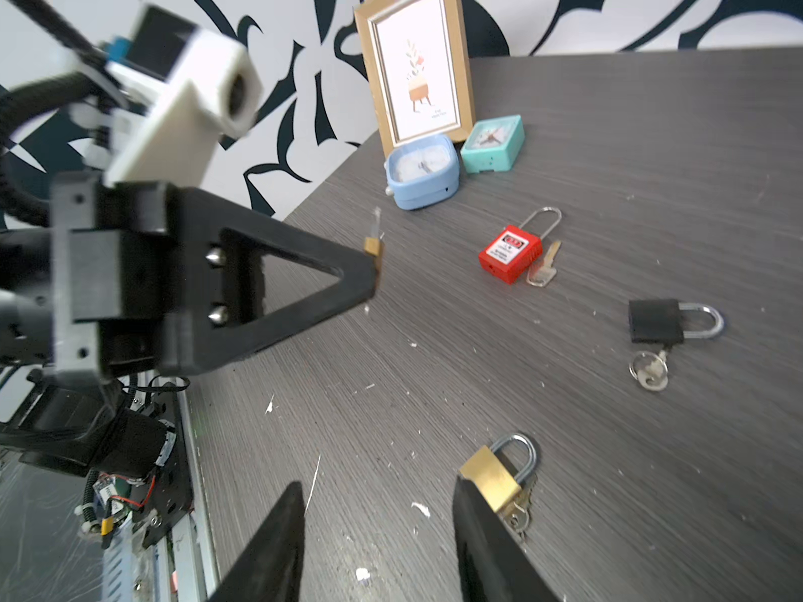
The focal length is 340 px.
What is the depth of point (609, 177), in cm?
33.9
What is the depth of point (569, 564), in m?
0.199
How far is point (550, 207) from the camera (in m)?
0.342
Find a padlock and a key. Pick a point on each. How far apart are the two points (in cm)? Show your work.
Padlock: pixel (508, 256), depth ≈ 31.9 cm
Key: pixel (541, 272), depth ≈ 31.3 cm
Offset in the image plane ≈ 3.2 cm
Depth offset = 31.9 - 31.3 = 0.6 cm
Straight-line distance = √(offset in the image plane² + depth offset²) = √(3.2² + 0.6²) = 3.3 cm
